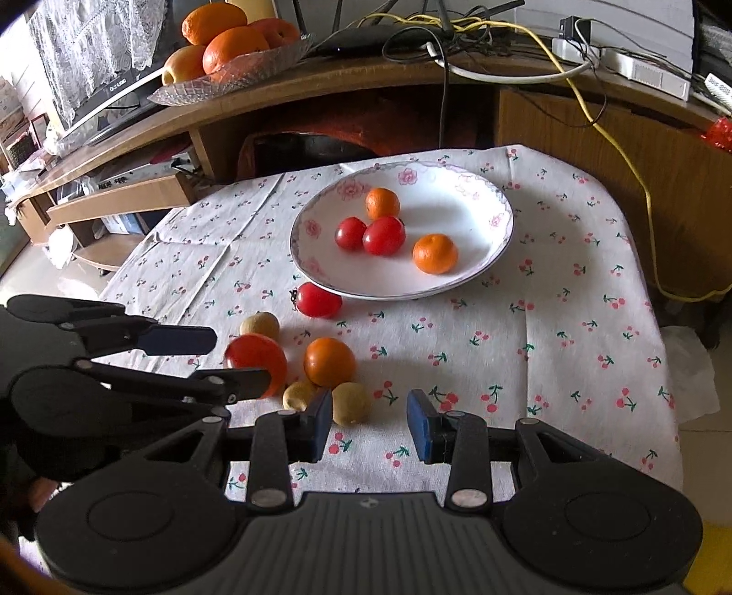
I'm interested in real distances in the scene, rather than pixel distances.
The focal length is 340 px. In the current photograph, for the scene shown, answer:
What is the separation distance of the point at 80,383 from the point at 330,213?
262 mm

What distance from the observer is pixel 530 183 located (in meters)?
0.30

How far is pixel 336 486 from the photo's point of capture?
17.7 centimetres

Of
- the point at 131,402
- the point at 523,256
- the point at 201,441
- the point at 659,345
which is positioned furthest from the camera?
the point at 523,256

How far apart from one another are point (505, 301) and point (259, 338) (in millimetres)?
172

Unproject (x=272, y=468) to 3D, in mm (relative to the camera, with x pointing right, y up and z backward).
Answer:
(-21, -32, -67)

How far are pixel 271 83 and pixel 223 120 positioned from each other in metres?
0.15

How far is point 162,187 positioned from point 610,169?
1.975 feet

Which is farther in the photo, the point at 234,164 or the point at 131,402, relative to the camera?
the point at 234,164

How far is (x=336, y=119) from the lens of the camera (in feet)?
1.36

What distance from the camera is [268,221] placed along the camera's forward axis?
362 mm

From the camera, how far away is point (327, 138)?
0.44 meters

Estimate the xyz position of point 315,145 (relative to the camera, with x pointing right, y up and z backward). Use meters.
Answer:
(-0.079, 0.257, -0.459)

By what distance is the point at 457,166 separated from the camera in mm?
298

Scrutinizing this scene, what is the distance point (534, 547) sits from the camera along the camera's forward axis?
0.04 m

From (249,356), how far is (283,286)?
0.333 ft

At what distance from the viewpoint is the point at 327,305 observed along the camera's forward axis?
0.25m

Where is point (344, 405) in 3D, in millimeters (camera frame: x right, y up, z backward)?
(-13, -49, -186)

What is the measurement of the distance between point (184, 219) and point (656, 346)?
541mm

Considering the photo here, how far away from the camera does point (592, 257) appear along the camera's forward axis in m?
0.24

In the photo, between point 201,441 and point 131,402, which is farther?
point 131,402

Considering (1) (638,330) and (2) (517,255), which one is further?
(2) (517,255)

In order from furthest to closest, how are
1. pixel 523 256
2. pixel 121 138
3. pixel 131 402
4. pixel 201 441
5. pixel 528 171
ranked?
pixel 121 138
pixel 528 171
pixel 523 256
pixel 131 402
pixel 201 441
